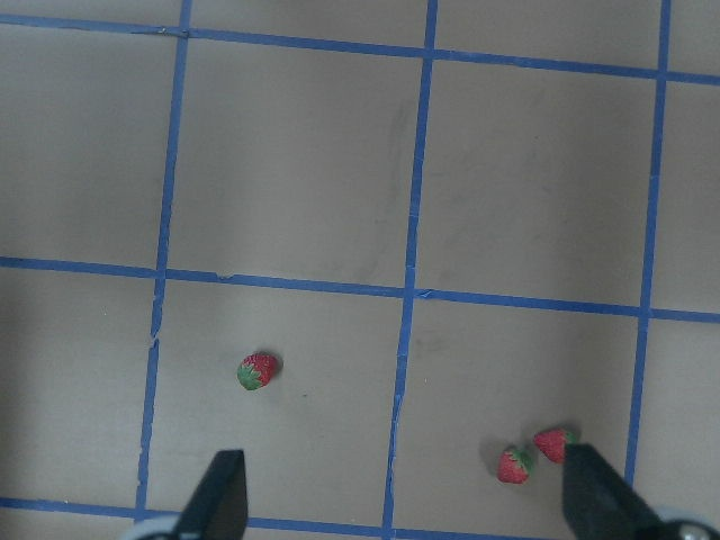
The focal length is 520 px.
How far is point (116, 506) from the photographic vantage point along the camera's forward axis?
511 millimetres

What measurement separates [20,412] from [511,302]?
0.494 metres

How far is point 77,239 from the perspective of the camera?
508mm

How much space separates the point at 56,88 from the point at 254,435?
0.391 metres

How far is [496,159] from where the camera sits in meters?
0.515

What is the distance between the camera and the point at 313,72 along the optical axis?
511mm

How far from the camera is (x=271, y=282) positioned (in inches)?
20.20

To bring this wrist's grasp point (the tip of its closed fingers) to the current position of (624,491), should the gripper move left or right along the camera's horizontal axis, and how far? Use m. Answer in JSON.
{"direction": "right", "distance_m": 0.048}

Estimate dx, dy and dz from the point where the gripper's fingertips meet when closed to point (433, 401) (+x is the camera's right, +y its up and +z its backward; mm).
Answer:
(59, -70, -356)

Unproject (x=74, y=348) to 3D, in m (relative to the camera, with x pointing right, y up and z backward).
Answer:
(-0.280, -0.074, -0.509)

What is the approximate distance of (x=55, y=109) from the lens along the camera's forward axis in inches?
19.97

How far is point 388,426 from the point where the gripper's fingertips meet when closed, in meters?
0.369

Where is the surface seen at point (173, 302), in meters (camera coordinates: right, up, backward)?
(-0.184, -0.029, -0.511)

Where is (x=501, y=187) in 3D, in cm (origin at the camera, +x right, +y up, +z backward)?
(13.8, 8.4, -51.6)

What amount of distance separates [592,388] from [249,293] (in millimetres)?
353

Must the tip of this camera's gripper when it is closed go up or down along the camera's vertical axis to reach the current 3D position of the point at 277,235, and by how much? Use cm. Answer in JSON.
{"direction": "up", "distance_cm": 9.3}

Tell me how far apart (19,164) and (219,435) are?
32.9 cm

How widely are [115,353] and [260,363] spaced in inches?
5.78

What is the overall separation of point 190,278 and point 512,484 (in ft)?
1.241

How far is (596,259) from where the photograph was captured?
0.518m

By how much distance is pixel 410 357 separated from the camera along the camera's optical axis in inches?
20.31

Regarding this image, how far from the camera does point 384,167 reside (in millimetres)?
514
